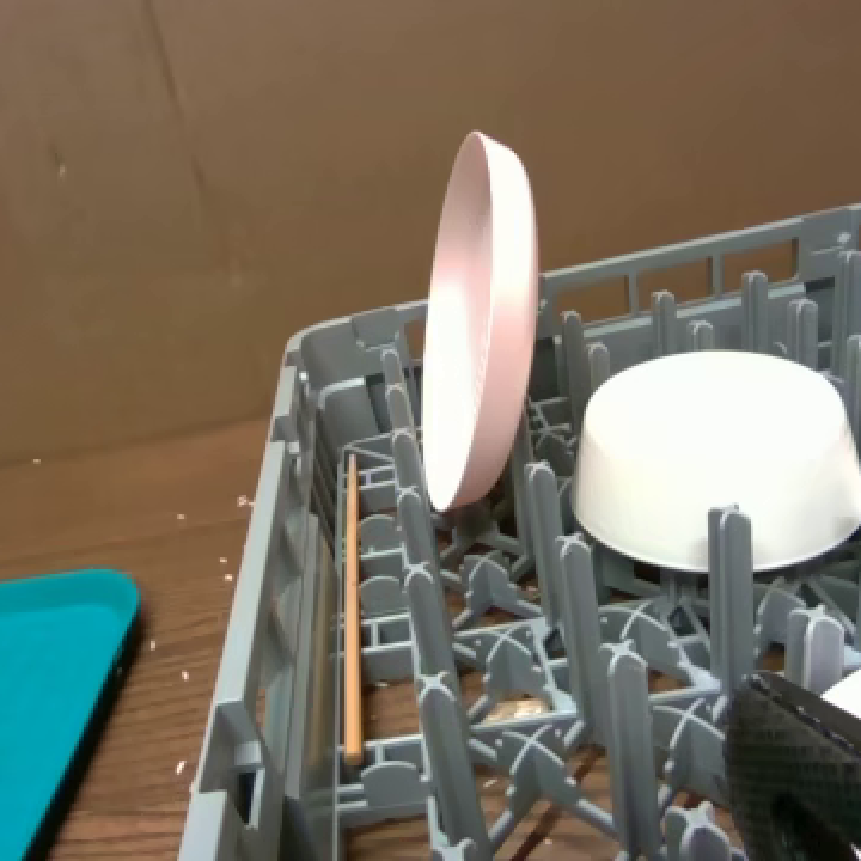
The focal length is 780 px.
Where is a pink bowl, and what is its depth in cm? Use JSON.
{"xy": [501, 264], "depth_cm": 29.9}
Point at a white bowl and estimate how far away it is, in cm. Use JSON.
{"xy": [713, 431], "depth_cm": 29.2}
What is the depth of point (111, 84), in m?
0.536
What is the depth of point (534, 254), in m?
0.299
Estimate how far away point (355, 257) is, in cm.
58.1
